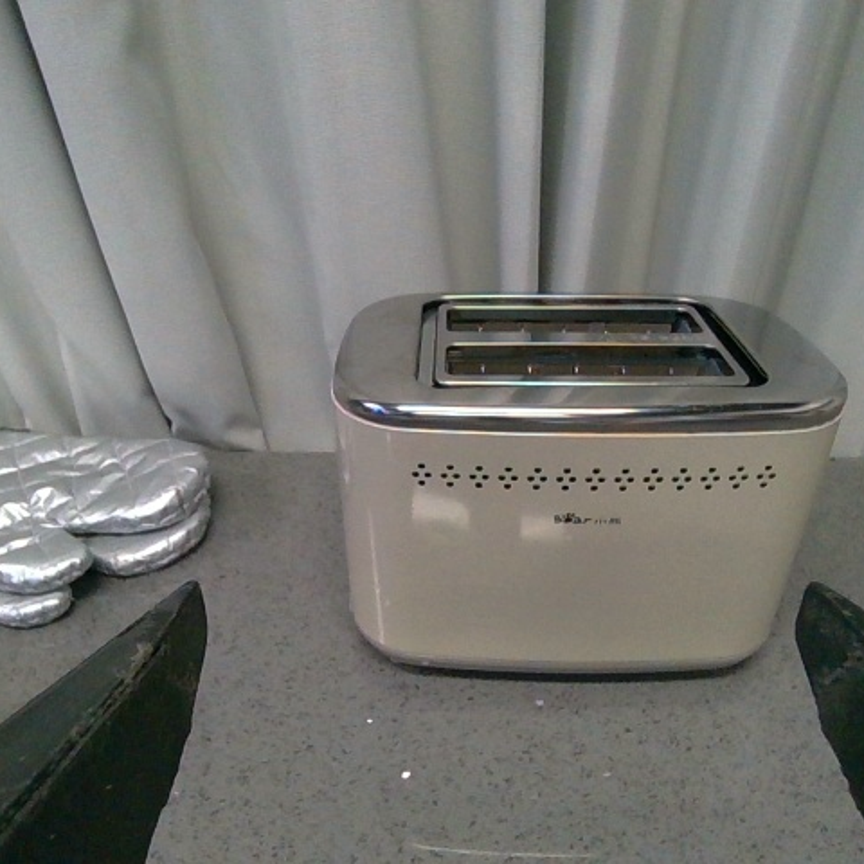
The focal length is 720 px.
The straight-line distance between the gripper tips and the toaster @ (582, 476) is 0.237 meters.
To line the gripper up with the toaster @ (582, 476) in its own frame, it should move 0.061 meters right and 0.109 meters down.
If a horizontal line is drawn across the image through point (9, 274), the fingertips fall below it.
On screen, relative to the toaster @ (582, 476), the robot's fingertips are lower.
